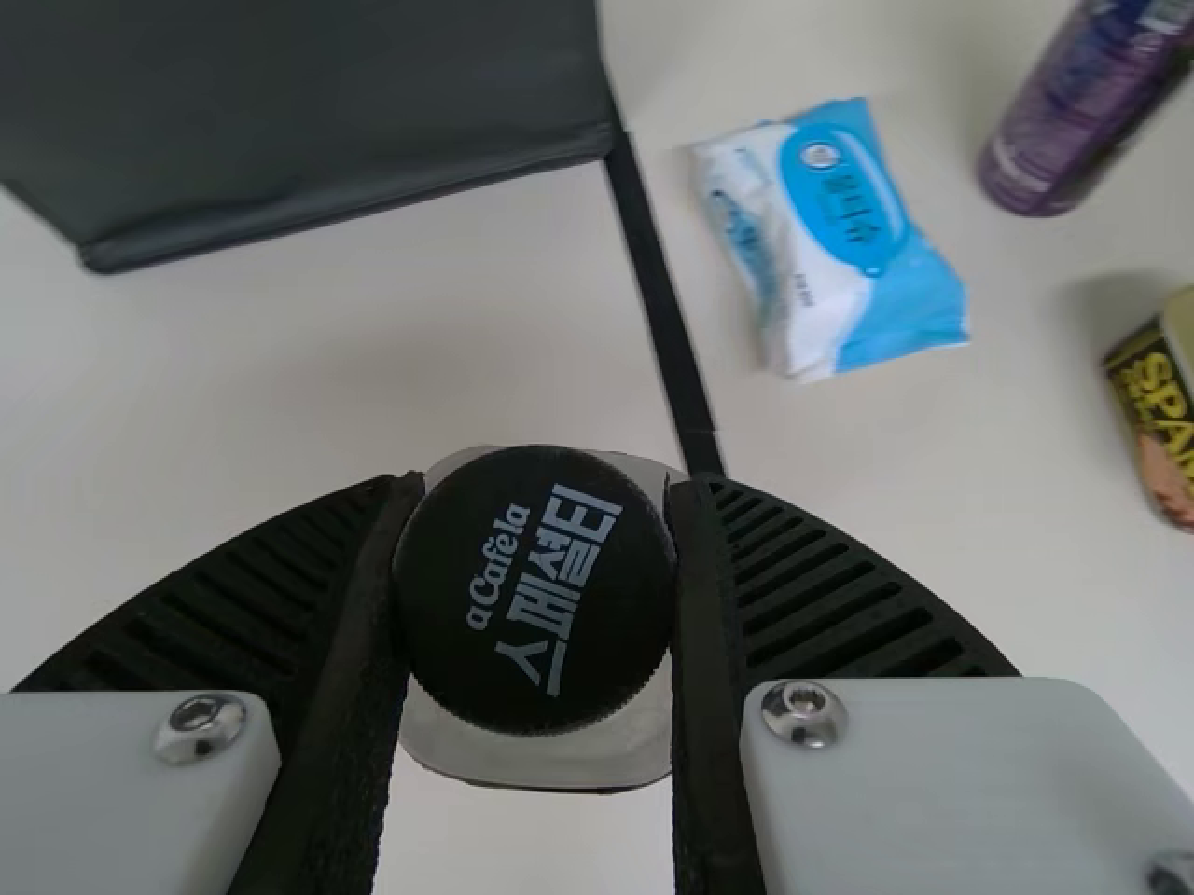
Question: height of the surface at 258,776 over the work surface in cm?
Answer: About 26.7 cm.

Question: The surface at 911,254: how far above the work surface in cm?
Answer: About 5.4 cm.

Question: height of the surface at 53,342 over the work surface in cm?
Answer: About 0.0 cm.

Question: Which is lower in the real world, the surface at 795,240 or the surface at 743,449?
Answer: The surface at 743,449.

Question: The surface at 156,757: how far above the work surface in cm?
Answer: About 27.0 cm.

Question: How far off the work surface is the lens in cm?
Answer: About 33.3 cm.

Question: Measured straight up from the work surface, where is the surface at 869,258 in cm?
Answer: About 5.6 cm.

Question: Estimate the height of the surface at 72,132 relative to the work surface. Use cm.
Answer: About 8.5 cm.

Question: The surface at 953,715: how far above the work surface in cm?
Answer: About 26.4 cm.

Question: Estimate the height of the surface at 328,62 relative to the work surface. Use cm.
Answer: About 9.2 cm.

